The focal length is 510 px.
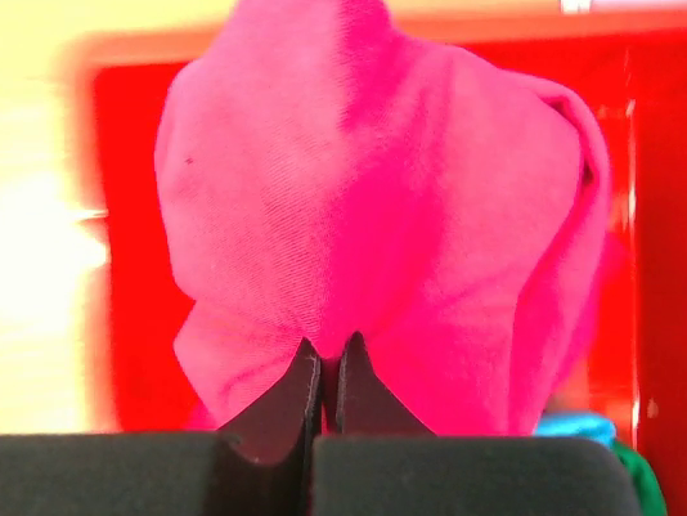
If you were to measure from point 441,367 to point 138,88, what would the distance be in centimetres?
17.6

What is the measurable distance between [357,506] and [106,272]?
0.215 metres

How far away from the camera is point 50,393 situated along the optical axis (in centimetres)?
30.2

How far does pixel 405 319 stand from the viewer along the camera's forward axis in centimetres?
15.2

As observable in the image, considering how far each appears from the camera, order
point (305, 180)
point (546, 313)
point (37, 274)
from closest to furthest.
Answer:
point (305, 180), point (546, 313), point (37, 274)

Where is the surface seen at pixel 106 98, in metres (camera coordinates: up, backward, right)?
(0.067, -0.217, -0.100)

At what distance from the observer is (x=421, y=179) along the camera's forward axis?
0.490 ft

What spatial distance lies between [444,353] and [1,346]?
27.9 cm

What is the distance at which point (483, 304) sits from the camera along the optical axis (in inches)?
6.43

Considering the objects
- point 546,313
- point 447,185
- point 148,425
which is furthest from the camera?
point 148,425

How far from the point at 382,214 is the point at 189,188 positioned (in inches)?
2.14

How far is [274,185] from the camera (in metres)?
0.133

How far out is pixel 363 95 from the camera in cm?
13.5

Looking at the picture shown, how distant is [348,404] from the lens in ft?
0.297

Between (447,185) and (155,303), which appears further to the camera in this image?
(155,303)

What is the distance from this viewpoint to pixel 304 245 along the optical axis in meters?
0.128

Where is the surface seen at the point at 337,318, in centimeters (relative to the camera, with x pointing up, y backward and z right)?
(-1.6, -12.9, -0.1)

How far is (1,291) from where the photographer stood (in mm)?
302

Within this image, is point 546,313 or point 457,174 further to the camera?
point 546,313

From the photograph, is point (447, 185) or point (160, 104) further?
point (160, 104)

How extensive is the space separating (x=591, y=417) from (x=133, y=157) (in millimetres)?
257

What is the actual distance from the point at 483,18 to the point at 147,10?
195mm

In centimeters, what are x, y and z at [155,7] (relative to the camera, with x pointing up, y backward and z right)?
(14.5, -29.7, -10.9)
